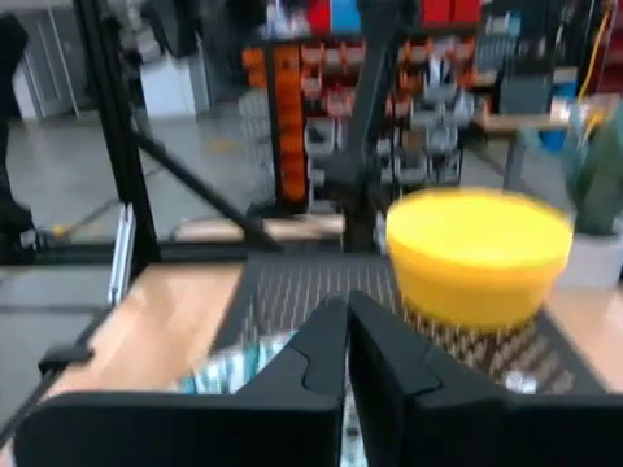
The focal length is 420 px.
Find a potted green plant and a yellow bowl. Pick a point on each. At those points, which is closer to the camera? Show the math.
Potted green plant: pixel (597, 151), depth: about 50.9 cm
Yellow bowl: pixel (478, 240), depth: about 26.7 cm
Compare the depths: 26.7 < 50.9
Answer: yellow bowl
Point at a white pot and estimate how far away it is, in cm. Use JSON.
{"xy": [591, 273], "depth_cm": 56.7}
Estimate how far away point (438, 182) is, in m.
2.57
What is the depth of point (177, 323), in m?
0.56
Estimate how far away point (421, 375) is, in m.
0.06
